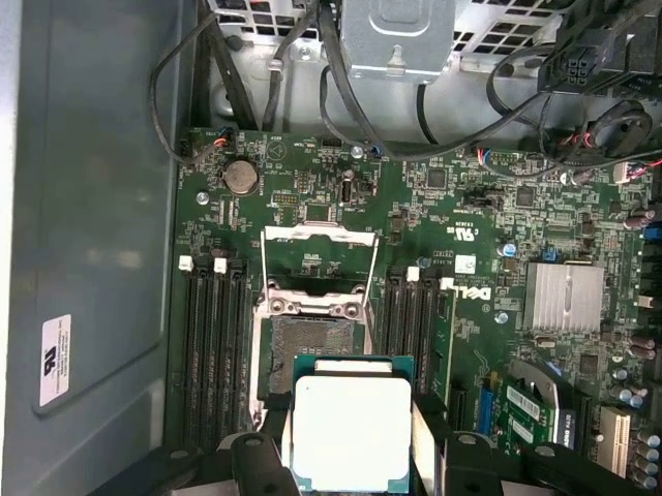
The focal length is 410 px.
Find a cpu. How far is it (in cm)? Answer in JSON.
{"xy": [347, 428], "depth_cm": 14.4}
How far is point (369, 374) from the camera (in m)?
0.148
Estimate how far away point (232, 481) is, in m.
0.095
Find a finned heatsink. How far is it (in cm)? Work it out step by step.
Position in the image: (564, 298)
Edges: (526, 297), (602, 299)
Size in pixels = √((602 - 526)² + (299 - 297)²) = 76 px
True size ≈ 4.8 cm
Depth = focal length × true size / size in pixels = 410 × 4.8 / 76 = 25.9 cm
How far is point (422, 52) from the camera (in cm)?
17.8
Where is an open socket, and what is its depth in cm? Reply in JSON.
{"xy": [311, 342], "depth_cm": 25.9}
